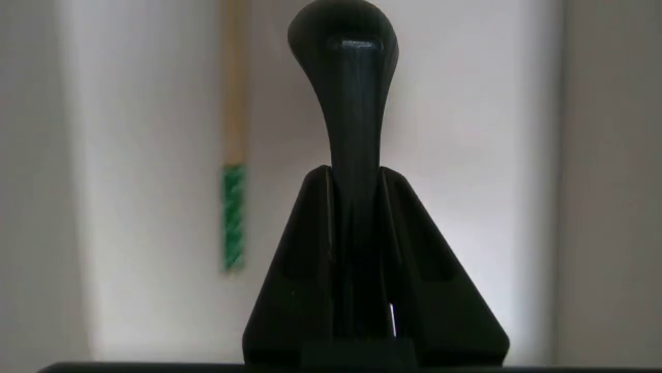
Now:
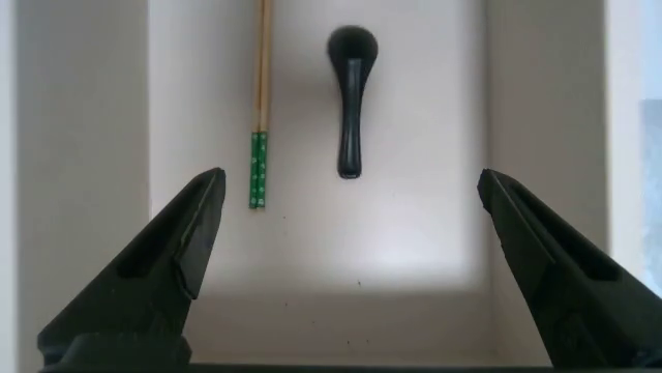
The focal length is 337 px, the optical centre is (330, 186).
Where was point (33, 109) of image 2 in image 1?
out of view
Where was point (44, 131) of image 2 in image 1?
out of view
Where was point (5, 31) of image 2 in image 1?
out of view
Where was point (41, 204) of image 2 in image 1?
out of view
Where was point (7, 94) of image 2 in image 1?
out of view
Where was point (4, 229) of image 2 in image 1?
out of view
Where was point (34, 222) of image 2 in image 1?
out of view
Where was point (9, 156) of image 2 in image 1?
out of view
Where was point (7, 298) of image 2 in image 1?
out of view
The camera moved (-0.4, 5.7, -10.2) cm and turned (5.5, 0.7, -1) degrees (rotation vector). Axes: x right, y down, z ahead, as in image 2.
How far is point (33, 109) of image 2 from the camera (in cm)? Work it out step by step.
Same point in image 1: out of view, so can't triangulate
Estimated depth ~ 19.6 cm
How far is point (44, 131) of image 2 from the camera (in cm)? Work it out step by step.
Same point in image 1: out of view, so can't triangulate
Estimated depth ~ 20.4 cm
